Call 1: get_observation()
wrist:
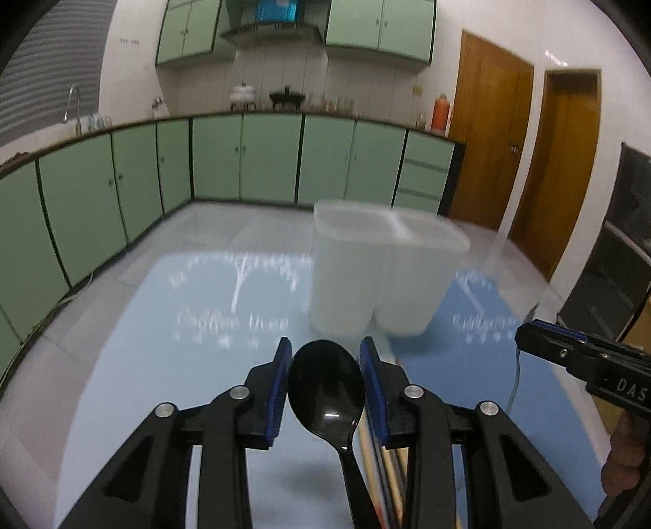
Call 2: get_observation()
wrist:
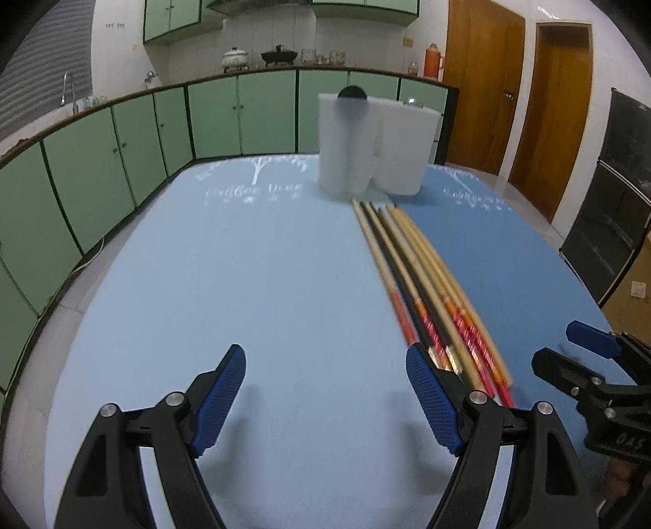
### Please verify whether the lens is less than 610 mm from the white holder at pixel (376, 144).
Yes

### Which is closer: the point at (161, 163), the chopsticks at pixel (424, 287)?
The chopsticks at pixel (424, 287)

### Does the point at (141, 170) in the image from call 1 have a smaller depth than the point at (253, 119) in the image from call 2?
Yes

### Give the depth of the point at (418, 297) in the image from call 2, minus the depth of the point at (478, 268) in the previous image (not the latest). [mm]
-1357 mm

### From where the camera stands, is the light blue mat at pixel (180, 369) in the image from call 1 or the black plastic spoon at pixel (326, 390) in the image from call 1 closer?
The black plastic spoon

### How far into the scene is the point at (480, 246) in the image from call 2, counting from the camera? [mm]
246 mm

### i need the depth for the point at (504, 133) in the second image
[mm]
1952 mm

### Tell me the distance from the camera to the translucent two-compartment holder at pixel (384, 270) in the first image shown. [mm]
219 mm

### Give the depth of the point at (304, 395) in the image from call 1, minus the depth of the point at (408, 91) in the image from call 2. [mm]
-1374 mm

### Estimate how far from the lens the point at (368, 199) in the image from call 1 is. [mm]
1865 mm

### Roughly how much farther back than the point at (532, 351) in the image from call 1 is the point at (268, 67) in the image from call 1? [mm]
1674 mm

